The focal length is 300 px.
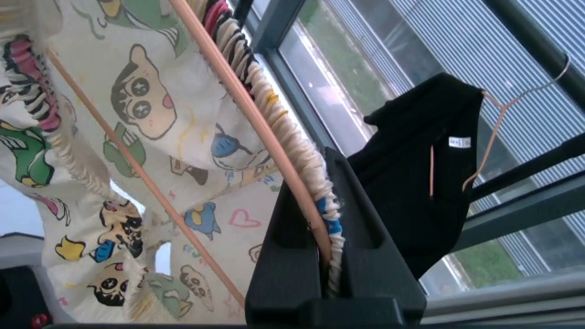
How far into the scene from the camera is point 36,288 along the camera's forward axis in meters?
0.728
